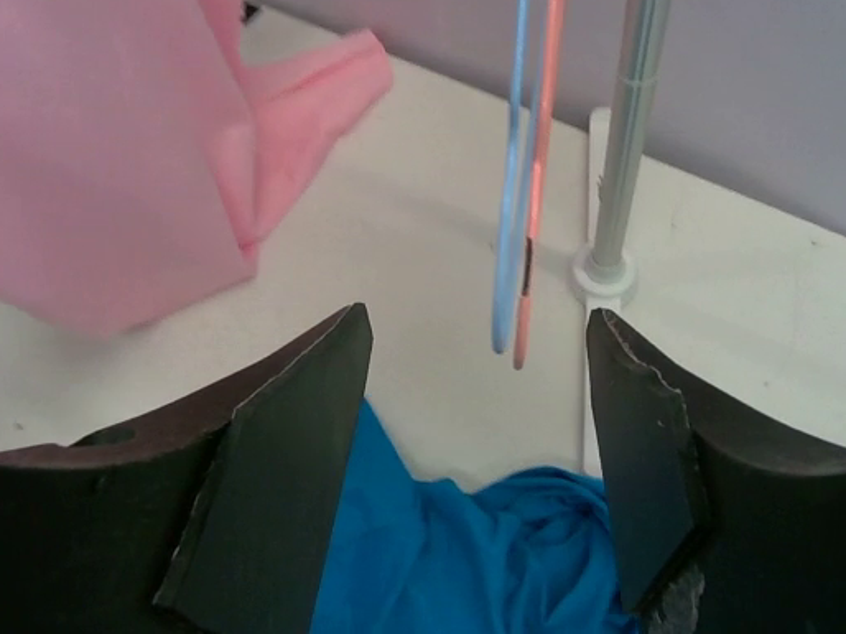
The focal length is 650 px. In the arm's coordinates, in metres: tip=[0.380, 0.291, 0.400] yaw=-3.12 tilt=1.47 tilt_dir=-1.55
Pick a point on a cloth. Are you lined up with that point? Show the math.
Cloth: pixel (428, 559)
Going straight down, the gripper lands at: (490, 541)
Gap right in the image ≈ -0.039 m
Gap up in the image ≈ -0.008 m
Image right, in the arm's axes = (cos(yaw), sin(yaw)) = (cos(-3.12), sin(-3.12)) = (-1.000, -0.022)
Image up, in the arm's axes = (-sin(yaw), cos(yaw)) = (0.022, -1.000)
Move = gap right × image right + gap up × image up = -0.039 × (-1.000, -0.022) + (-0.008) × (0.022, -1.000) = (0.039, 0.009) m
Goal = tip + move = (0.380, 0.291) + (0.039, 0.009) = (0.419, 0.300) m
Distance to move = √(0.039² + 0.009²) = 0.040 m
Lined up (within 0.02 m)? 0.040 ≥ 0.02, so no
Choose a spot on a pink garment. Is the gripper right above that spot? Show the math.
Pink garment: pixel (144, 157)
Going straight down, the gripper lands at: (490, 541)
Gap right in the image ≈ -0.235 m
Gap up in the image ≈ 0.218 m
Image right, in the arm's axes = (cos(yaw), sin(yaw)) = (cos(-3.12), sin(-3.12)) = (-1.000, -0.022)
Image up, in the arm's axes = (-sin(yaw), cos(yaw)) = (0.022, -1.000)
Move = gap right × image right + gap up × image up = -0.235 × (-1.000, -0.022) + 0.218 × (0.022, -1.000) = (0.240, -0.213) m
Goal = tip + move = (0.380, 0.291) + (0.240, -0.213) = (0.620, 0.078) m
Distance to move = √(0.240² + (-0.213)²) = 0.321 m
Lined up (within 0.02 m)? 0.321 ≥ 0.02, so no
